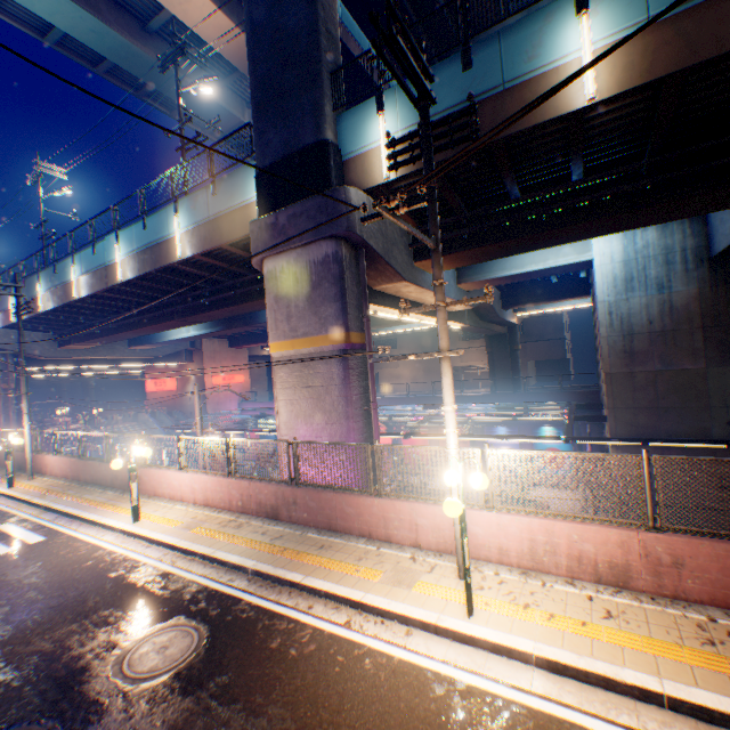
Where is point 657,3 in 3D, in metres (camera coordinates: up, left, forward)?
(7.22, -5.85, 7.30)

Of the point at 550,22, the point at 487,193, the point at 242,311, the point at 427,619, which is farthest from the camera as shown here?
the point at 242,311

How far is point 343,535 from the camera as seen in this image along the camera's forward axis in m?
8.77

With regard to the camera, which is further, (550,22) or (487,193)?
(487,193)

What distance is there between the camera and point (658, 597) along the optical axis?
5723 millimetres

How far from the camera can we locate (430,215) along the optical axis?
674 centimetres

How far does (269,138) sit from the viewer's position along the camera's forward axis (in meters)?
11.9

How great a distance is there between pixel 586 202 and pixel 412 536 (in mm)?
10489

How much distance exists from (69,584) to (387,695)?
7.59 metres

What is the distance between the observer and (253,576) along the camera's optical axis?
25.2ft

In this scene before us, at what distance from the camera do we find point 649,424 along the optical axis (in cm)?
1466

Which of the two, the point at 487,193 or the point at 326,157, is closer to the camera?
the point at 326,157

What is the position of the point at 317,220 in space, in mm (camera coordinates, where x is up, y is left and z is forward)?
(4290, 1407, 10852)

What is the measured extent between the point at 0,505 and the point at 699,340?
27.8 meters

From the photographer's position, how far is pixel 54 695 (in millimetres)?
5105

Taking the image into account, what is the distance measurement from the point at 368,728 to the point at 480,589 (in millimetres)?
2883

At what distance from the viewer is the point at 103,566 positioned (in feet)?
28.7

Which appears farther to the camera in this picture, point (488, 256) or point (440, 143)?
point (488, 256)

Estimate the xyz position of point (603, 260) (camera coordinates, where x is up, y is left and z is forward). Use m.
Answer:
(4.37, -9.99, 15.27)

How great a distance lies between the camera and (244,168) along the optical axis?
13508 mm

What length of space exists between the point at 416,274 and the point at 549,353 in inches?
1496

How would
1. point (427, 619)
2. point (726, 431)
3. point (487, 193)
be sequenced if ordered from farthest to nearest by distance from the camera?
point (726, 431)
point (487, 193)
point (427, 619)

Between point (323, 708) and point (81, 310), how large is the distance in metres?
27.3
